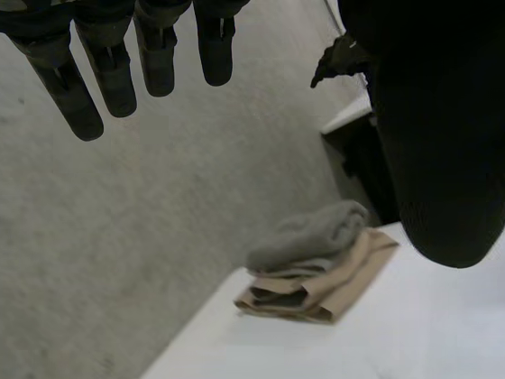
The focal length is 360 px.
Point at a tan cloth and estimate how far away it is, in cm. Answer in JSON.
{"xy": [319, 298], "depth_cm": 54.2}
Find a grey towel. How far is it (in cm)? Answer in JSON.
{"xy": [321, 234], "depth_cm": 58.6}
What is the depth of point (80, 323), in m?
0.664
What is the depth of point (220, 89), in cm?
120.5
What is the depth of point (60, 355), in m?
0.624
